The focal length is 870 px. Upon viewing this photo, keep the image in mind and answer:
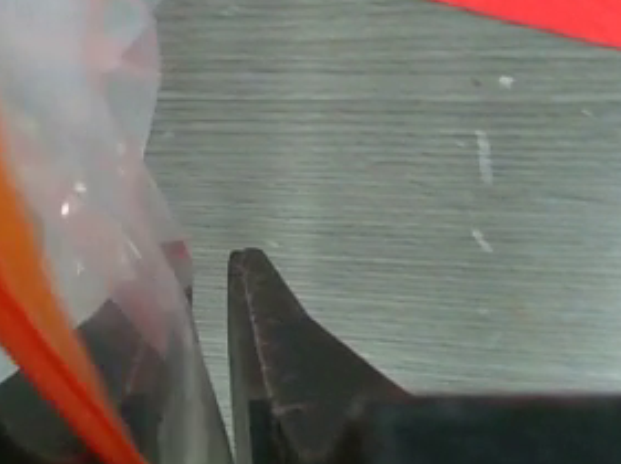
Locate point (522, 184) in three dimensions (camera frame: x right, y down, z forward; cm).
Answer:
(6.6, -1.5, 28.0)

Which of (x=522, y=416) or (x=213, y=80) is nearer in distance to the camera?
(x=522, y=416)

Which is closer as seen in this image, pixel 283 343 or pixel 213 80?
pixel 283 343

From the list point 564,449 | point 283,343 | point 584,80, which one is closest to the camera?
point 564,449

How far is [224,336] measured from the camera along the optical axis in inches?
11.67

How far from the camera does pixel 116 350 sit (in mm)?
97

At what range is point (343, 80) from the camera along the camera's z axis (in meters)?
0.288

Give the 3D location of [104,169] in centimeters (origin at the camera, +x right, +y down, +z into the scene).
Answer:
(-7.2, -2.2, 29.8)

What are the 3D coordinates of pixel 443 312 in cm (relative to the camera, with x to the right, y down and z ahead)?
(4.1, 2.5, 28.5)

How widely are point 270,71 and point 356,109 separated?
0.105 ft

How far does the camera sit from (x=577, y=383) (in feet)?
0.917

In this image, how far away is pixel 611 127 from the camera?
27.6cm

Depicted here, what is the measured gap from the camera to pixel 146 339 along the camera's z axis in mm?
103

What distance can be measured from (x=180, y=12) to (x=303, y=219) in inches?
3.32

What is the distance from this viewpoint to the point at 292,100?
0.291m

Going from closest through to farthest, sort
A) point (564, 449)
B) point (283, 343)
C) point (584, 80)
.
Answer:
point (564, 449) < point (283, 343) < point (584, 80)

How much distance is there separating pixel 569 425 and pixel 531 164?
25.2cm

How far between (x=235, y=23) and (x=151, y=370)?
215 millimetres

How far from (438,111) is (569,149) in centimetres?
4.1

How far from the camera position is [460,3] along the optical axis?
0.279m

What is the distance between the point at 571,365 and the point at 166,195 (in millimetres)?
141

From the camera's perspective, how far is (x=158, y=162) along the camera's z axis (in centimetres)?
29.8

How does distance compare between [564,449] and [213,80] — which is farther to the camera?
[213,80]
